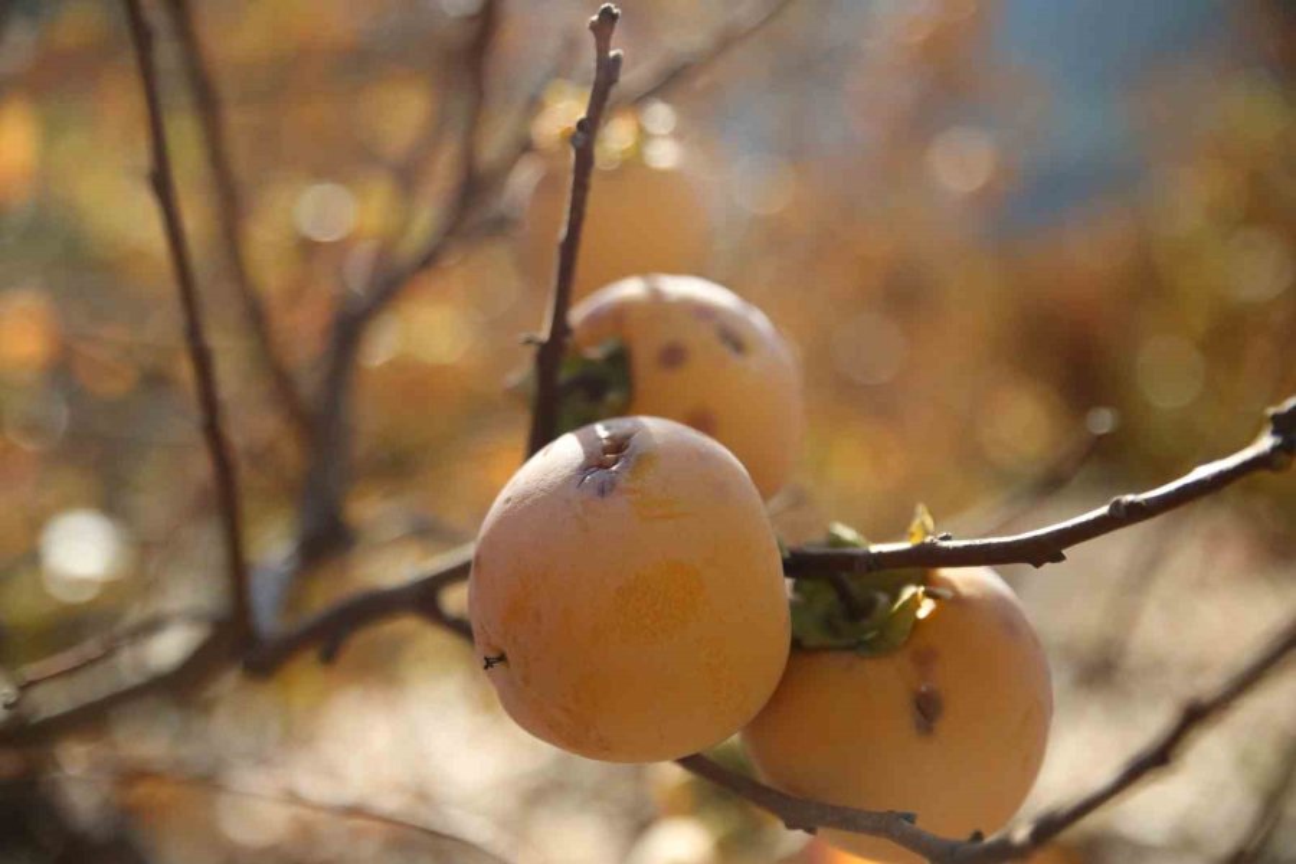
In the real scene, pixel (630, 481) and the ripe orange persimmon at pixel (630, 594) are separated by 0.022 meters, point to point.
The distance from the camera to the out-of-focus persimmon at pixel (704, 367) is 0.428 meters.
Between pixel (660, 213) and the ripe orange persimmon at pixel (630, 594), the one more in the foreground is the ripe orange persimmon at pixel (630, 594).
